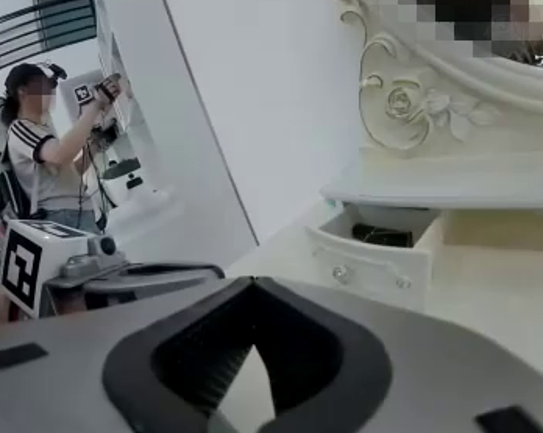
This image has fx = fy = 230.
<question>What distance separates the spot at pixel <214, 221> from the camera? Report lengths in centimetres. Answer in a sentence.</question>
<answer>From where the picture was taken, the spot at pixel <214, 221> is about 100.2 cm away.</answer>
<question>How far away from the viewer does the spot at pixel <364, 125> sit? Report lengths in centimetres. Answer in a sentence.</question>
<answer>The spot at pixel <364, 125> appears at a camera distance of 37.6 cm.</answer>
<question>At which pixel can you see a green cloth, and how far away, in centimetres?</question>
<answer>No green cloth in view, so I can't say.</answer>
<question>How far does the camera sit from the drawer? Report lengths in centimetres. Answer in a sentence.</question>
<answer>The depth of the drawer is 23.9 cm.</answer>
